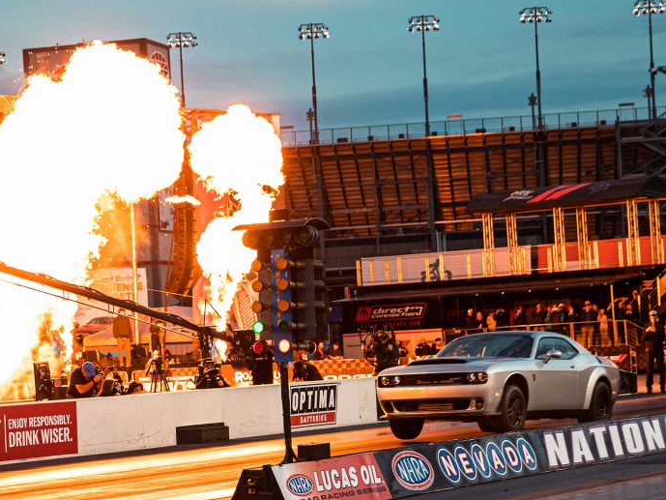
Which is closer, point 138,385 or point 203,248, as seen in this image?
point 138,385

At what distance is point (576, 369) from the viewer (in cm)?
1863

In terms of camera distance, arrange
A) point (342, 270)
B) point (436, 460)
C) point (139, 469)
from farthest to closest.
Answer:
1. point (342, 270)
2. point (139, 469)
3. point (436, 460)

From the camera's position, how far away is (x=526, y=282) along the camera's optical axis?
51606 mm

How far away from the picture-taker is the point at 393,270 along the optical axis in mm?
54732

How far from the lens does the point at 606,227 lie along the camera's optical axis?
70770 mm

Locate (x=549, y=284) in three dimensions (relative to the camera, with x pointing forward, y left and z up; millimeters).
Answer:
(50374, -9072, -1459)

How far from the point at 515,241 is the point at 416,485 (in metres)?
41.6

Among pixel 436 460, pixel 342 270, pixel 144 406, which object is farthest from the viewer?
pixel 342 270

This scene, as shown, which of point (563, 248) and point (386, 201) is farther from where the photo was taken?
point (386, 201)

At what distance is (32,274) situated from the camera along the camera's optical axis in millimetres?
25808

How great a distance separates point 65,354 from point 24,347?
184cm

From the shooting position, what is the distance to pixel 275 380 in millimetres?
32398

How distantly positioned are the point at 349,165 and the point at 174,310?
67.4 feet

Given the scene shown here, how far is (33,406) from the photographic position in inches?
745

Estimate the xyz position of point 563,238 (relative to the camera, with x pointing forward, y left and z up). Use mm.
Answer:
(51147, -9783, 493)

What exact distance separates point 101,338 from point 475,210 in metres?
17.3

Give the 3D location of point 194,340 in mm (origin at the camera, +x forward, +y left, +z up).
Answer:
(37493, 4342, -2855)

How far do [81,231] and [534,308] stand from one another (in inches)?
822

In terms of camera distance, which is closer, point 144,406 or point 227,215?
point 144,406

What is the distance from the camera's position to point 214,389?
2163 cm

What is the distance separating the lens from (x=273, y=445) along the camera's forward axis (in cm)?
1986

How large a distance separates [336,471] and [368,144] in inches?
2371
